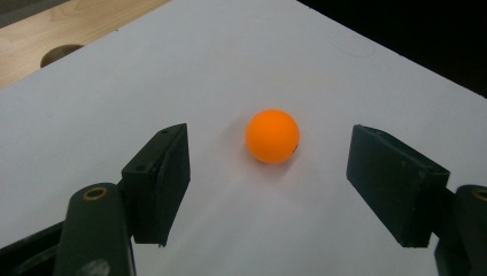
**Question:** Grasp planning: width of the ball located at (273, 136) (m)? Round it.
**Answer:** 0.04m

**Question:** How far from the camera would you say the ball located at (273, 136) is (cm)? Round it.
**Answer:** 17cm

